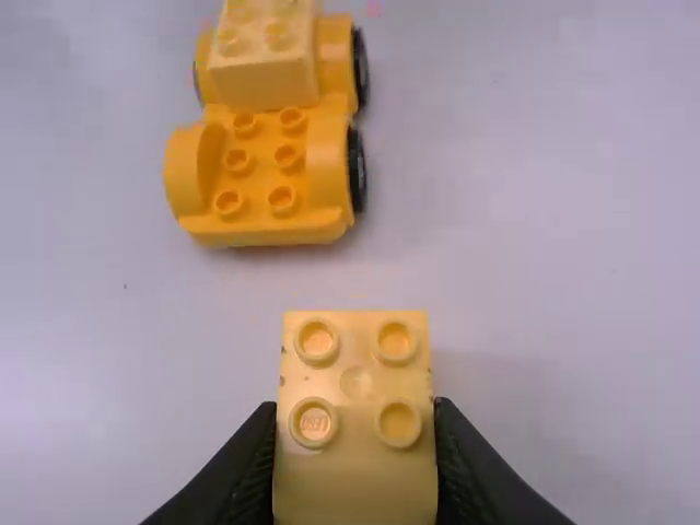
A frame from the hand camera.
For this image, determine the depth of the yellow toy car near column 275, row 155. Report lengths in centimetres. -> 12.9 cm
